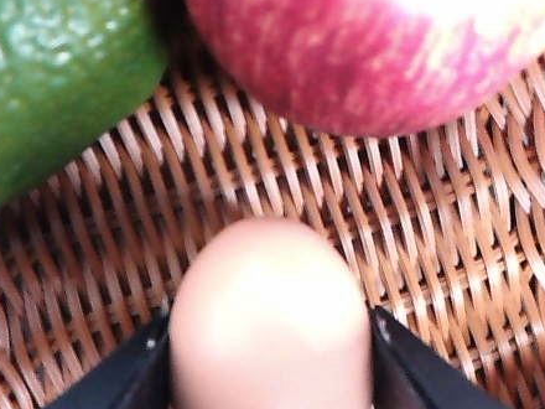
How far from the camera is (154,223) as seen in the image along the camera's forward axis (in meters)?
0.140

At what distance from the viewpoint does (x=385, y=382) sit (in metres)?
0.105

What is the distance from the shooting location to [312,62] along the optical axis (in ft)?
0.259

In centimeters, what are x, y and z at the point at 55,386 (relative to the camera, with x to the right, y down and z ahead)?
(-5.4, 4.5, 14.2)

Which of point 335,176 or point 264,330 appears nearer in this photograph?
point 264,330

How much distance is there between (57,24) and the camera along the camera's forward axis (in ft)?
0.289

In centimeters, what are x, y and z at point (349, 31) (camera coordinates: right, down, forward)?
(1.0, -2.3, 7.3)

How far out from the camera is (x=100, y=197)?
13.9 cm

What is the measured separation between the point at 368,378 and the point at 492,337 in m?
0.054

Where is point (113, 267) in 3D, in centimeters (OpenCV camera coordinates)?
(-3.9, 1.5, 14.0)

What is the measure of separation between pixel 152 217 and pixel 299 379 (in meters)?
0.059

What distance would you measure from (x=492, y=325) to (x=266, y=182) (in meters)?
0.069

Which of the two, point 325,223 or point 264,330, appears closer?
point 264,330

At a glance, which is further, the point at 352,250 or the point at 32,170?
the point at 352,250

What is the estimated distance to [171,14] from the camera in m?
0.105

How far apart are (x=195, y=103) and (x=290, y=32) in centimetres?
6.5

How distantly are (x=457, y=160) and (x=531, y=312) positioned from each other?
4.4 centimetres

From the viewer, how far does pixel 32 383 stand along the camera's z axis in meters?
0.140

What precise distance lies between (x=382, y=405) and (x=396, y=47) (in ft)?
0.224

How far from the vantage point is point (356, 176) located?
14.1 centimetres

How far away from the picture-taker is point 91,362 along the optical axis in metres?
0.141

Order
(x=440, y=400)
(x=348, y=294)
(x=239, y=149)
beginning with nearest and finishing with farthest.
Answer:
(x=440, y=400) < (x=348, y=294) < (x=239, y=149)

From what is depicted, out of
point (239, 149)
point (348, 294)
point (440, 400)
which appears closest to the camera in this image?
point (440, 400)
